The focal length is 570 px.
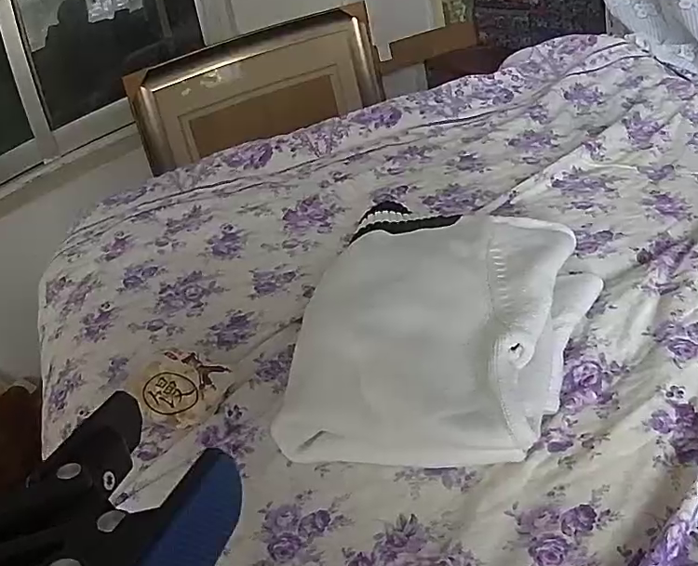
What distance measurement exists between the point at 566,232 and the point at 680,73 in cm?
56.3

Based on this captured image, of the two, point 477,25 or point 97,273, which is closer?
point 97,273

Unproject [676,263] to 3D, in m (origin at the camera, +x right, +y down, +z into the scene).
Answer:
(0.271, -0.017, 0.422)

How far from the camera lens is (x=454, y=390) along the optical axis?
13.04 inches

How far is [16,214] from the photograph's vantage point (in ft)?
4.479

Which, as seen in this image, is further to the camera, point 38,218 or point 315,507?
point 38,218

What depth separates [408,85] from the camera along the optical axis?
5.326 ft

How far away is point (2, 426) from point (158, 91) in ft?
3.206

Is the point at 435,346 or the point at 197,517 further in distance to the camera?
the point at 435,346

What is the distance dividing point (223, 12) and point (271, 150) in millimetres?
855

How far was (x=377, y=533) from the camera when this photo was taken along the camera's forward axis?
11.98 inches

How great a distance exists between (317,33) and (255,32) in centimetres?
16.6

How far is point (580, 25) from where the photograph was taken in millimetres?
1165

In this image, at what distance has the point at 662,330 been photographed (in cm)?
35.9

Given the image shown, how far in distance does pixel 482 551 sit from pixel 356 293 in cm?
19.6

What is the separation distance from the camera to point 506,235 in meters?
0.431

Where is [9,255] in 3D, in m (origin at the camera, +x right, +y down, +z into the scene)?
(-0.957, -0.077, 1.391)

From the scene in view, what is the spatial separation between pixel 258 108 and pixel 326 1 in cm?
34.6

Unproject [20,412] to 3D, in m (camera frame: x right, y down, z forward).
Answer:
(-0.441, 0.161, 0.650)

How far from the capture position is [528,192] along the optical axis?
570 mm

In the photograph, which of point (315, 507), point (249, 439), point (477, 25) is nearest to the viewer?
point (315, 507)

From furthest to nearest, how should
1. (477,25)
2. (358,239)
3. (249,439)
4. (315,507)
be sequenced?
(477,25)
(358,239)
(249,439)
(315,507)

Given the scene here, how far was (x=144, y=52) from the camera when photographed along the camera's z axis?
1.451 meters
